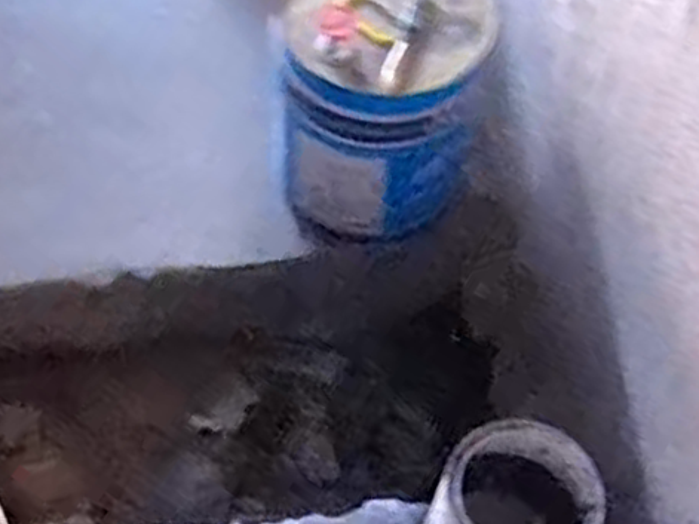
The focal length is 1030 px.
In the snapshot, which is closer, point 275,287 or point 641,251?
point 641,251

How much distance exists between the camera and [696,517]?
107.7cm

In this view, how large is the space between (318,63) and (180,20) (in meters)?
0.516

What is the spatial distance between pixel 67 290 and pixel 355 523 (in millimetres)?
594

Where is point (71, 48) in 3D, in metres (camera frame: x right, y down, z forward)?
(-0.455, -0.350, 1.702)

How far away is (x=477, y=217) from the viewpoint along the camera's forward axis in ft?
5.159

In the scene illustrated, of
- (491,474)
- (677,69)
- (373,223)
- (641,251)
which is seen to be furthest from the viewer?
(373,223)

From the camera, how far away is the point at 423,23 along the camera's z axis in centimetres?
128.0

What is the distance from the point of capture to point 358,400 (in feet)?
5.408

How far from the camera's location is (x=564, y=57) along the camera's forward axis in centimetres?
126.4

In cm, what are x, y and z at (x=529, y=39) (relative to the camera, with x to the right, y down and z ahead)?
(24.1, -29.8, 140.1)

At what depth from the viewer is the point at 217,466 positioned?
1.605m

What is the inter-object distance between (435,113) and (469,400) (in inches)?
19.58

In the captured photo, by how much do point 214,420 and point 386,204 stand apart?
0.482m

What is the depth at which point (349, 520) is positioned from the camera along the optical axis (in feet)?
4.276

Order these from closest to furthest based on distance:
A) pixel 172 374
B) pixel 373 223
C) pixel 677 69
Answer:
1. pixel 677 69
2. pixel 373 223
3. pixel 172 374

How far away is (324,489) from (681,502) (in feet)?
2.049

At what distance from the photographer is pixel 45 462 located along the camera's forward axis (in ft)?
5.085

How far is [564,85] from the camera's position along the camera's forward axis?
4.204ft

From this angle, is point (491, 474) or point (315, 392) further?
point (315, 392)

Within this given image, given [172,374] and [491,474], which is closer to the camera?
[491,474]

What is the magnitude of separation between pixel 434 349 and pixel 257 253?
1.045 ft

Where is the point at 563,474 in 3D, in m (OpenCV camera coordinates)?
(0.239, 0.238, 1.155)
